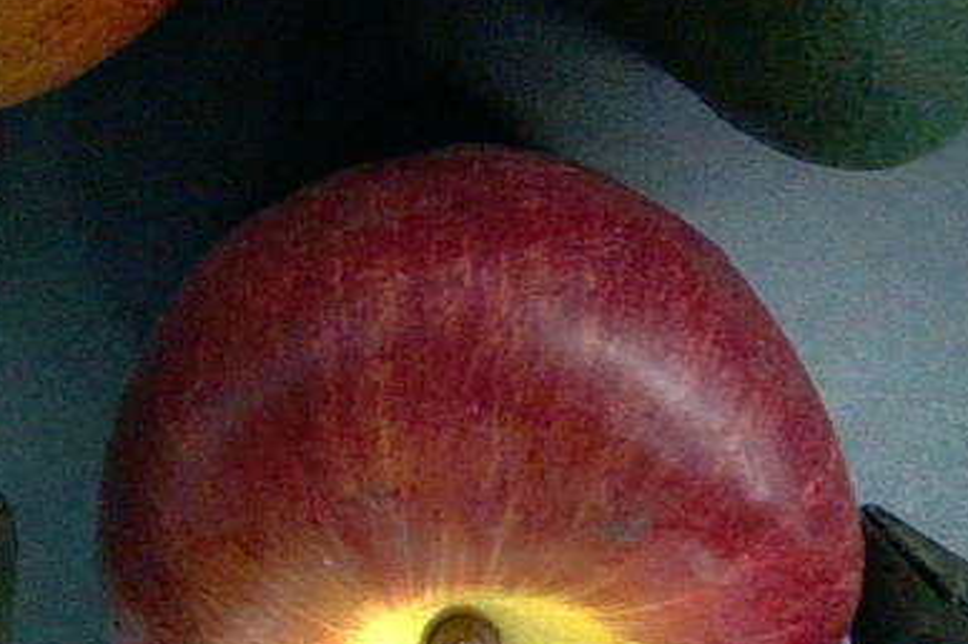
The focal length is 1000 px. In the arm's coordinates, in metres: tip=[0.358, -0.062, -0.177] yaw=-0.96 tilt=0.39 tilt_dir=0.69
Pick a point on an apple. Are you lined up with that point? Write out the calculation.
Apple: pixel (482, 512)
Where the gripper would land: (422, 536)
Gap right in the image ≈ 0.004 m
Gap up in the image ≈ 0.009 m
Image right, in the arm's axes = (cos(yaw), sin(yaw)) = (cos(-0.96), sin(-0.96)) = (0.574, -0.819)
Image up, in the arm's axes = (-sin(yaw), cos(yaw)) = (0.819, 0.574)
Move = gap right × image right + gap up × image up = 0.004 × (0.574, -0.819) + 0.009 × (0.819, 0.574) = (0.010, 0.002) m
New position = tip + move = (0.358, -0.062) + (0.010, 0.002) = (0.368, -0.060) m
Length of the move = √(0.010² + 0.002²) = 0.010 m
Lined up (within 0.02 m)? 0.010 < 0.02, so yes
